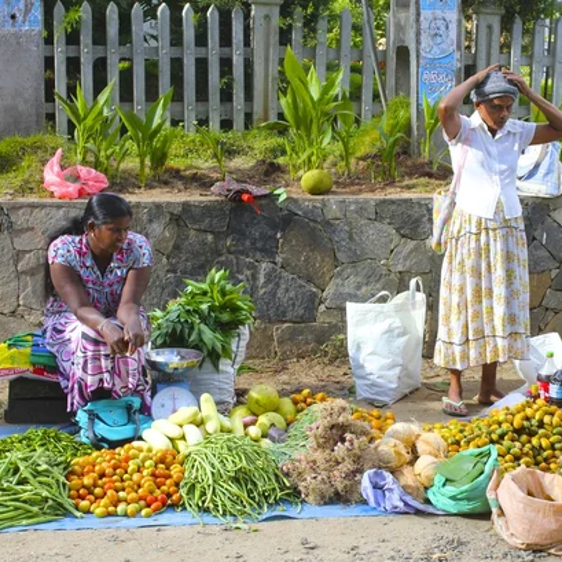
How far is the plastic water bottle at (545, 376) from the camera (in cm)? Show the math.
Edges: (552, 351), (540, 398)
True size ≈ 27.9 cm
Size in the image = sqrt((552 - 540)^2 + (398 - 351)^2) = 49 px
Focal length ≈ 1120 px
Distance = focal length * true size / size in the image = 1120 * 27.9 / 49 = 637.7 cm
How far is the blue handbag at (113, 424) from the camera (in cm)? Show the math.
Edges: (78, 431), (151, 417)
True size ≈ 38.4 cm
Size in the image = sqrt((151 - 78)^2 + (431 - 417)^2) = 74 px
Distance = focal length * true size / size in the image = 1120 * 38.4 / 74 = 581.2 cm
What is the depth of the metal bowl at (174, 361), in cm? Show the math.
Edges: (145, 360), (202, 360)
True size ≈ 31.8 cm
Size in the image = 202 - 145 = 57 px
Distance = focal length * true size / size in the image = 1120 * 31.8 / 57 = 624.8 cm
